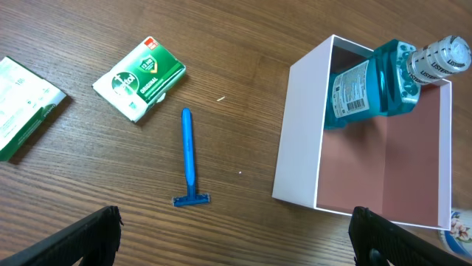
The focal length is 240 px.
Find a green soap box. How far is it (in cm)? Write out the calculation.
Location: (133, 86)
Edges: (113, 104), (171, 54)
Size in the image = √((171 − 113)² + (104 − 54)²) = 77 px
Real size ≈ 8.5 cm
Depth = focal length × real size ÷ size in the image = 240 × 8.5 ÷ 77 = 26.5 cm
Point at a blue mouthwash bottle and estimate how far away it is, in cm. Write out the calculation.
Location: (374, 89)
Edges: (376, 49), (409, 111)
Size in the image = √((409 − 376)² + (111 − 49)²) = 70 px
Real size ≈ 7.7 cm
Depth = focal length × real size ÷ size in the image = 240 × 7.7 ÷ 70 = 26.4 cm
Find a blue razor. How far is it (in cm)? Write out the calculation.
Location: (194, 199)
Edges: (191, 114), (191, 204)
Size in the image = 204 − 114 = 90 px
Real size ≈ 10.7 cm
Depth = focal length × real size ÷ size in the image = 240 × 10.7 ÷ 90 = 28.5 cm
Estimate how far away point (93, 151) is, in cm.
26.1
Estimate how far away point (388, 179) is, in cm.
36.9
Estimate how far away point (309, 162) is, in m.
0.251
